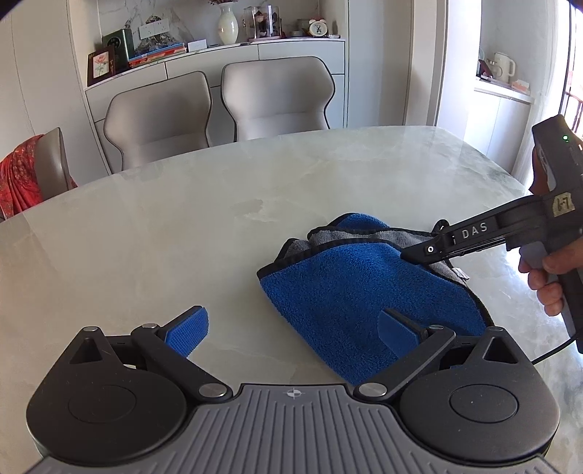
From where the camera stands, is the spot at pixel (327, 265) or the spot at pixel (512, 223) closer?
the spot at pixel (512, 223)

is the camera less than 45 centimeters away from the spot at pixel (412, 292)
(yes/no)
yes

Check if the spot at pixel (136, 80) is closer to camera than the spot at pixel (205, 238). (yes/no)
no

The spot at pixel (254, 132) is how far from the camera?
102.5 centimeters

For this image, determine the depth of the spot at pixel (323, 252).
25.8 centimeters

